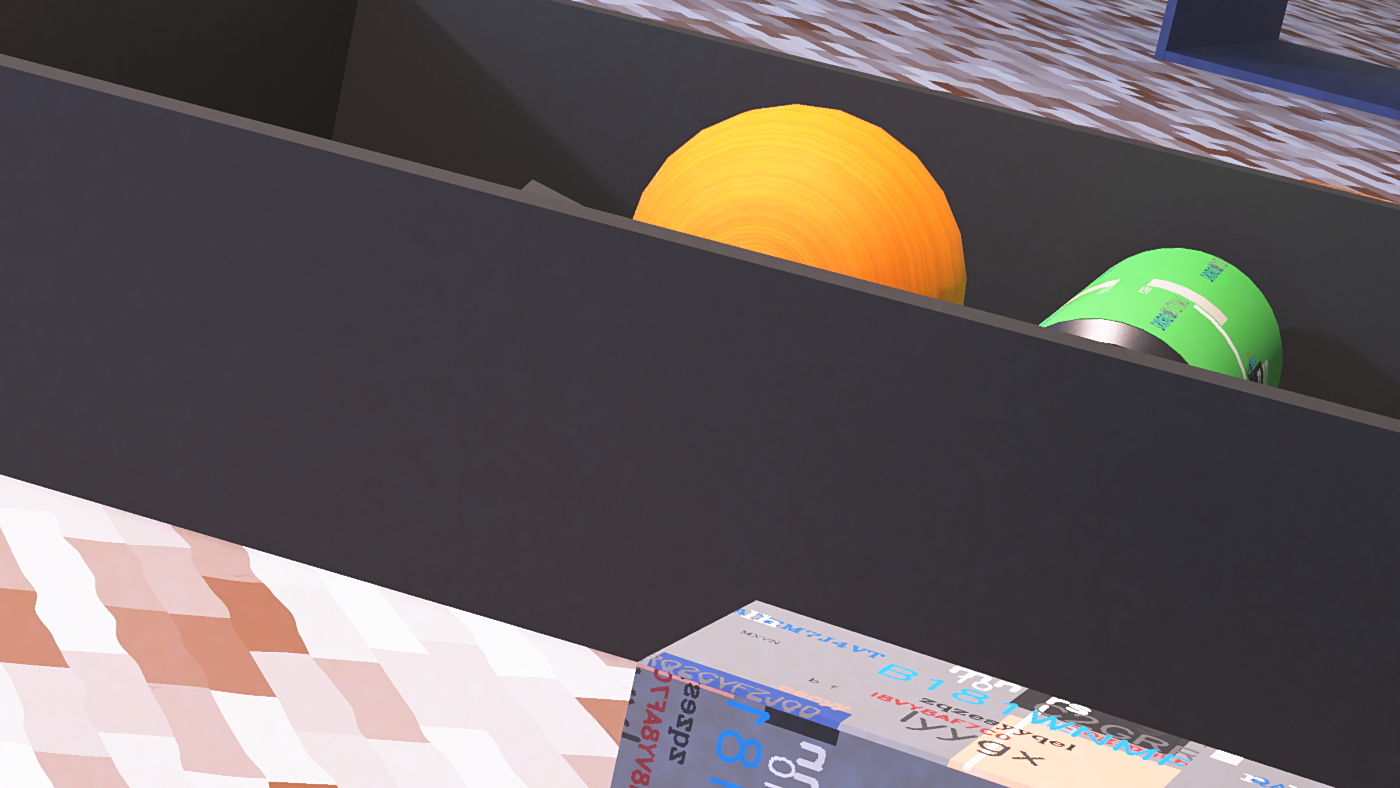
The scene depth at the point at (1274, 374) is 80 centimetres.
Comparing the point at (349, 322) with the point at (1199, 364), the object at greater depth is the point at (1199, 364).
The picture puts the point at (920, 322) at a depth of 56 centimetres.
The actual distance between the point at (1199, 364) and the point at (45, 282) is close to 25 centimetres.
